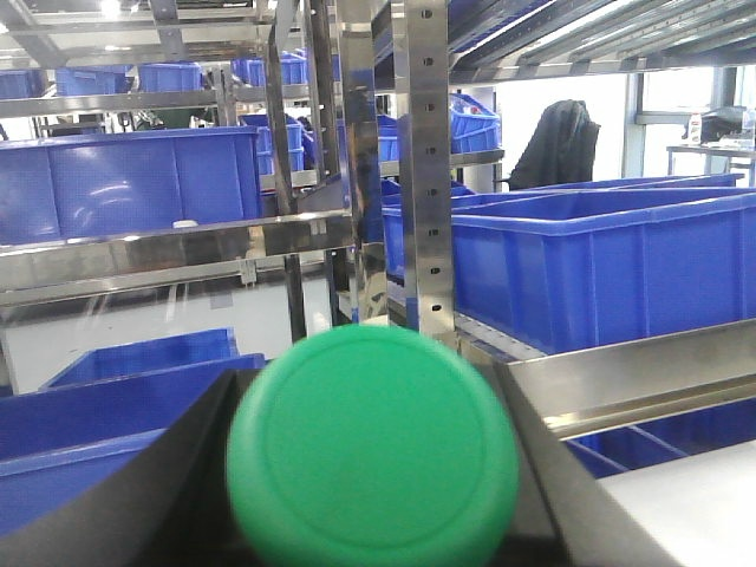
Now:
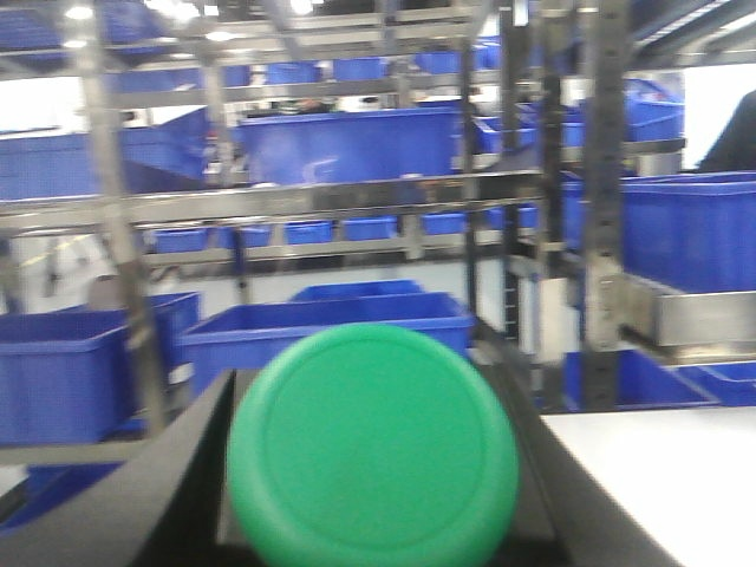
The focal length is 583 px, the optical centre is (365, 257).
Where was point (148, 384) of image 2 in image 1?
out of view
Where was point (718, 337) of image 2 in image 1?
[568, 405]
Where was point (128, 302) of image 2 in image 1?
out of view
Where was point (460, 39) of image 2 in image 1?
[262, 45]
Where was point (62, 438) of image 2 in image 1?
out of view
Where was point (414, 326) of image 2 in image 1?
hidden
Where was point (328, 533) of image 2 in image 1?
moved
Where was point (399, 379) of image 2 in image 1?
moved
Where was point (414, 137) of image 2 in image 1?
[207, 163]
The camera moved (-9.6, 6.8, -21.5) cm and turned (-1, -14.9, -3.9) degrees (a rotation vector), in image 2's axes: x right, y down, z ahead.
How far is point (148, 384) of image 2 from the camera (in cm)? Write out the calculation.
Match in image 1: out of view, so can't triangulate
Estimated depth ≈ 94.0 cm
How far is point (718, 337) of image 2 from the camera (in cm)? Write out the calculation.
Match in image 1: (568, 405)
Lens distortion: small
With the camera's turn undone = (568, 405) rotated by (1, 14.9, 3.9) degrees = (746, 434)
Disparity in y = 434 - 337 = 97 px
Pixels from centre = 434 - 257 = 177 px
Depth = (focal length × move down - pixels from centre × move ahead) / disparity = (583 × 6.8 - 177 × (-21.5)) / 97 = (3964.4 - (-3805.5)) / 97 = 7769.9 / 97 = 80.1 cm
